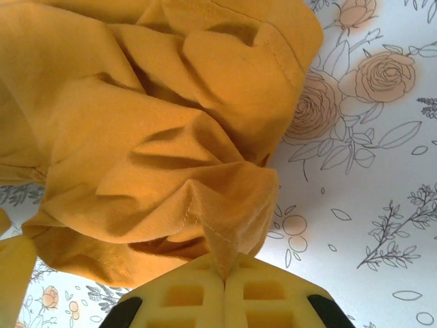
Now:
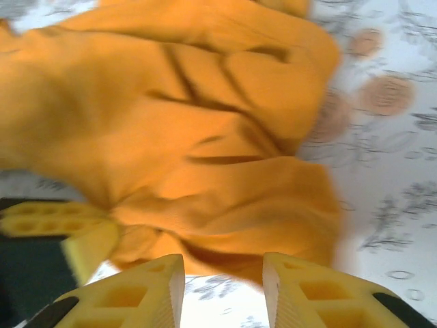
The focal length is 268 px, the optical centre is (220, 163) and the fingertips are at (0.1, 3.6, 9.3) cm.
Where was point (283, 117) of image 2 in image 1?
[251, 113]
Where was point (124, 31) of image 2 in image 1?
[64, 5]
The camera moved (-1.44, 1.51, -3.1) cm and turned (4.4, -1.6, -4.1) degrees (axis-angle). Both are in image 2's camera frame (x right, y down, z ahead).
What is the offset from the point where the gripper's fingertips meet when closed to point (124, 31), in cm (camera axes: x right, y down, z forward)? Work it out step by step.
Match in image 1: (64, 5)
Lens distortion: small
With the camera's turn undone = (64, 5) rotated by (-4.4, 1.6, 4.1) degrees = (90, 24)
Parallax in x = 90 − 124 = -34 px
Pixels from centre = 90 − 220 = -130 px
Depth = (focal length × move right − pixels from centre × move ahead) ÷ parallax = (268 × (-1.44) − (-130) × (-3.1)) ÷ (-34) = (-385.92 − 403) ÷ (-34) = -788.92 ÷ (-34) = 23.2 cm
Right of the camera ≈ -8.4 cm
Down from the camera ≈ -11.6 cm
Offset = (right, down, depth) − fingertips = (-8.4, -11.6, 23.2) − (0.1, 3.6, 9.3) = (-8.5, -15.2, 13.9) cm
Would the fingertips close on that exact spot? no
